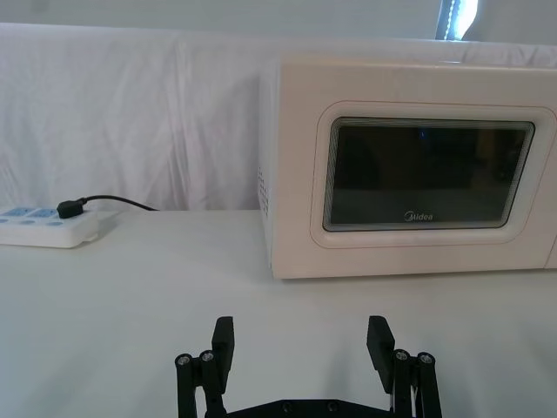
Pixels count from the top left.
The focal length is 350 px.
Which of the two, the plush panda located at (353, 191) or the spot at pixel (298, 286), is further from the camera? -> not visible
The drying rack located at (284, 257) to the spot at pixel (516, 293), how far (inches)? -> not in frame
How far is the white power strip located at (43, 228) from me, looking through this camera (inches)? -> 18.3 in
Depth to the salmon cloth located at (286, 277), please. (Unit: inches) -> can't see any salmon cloth
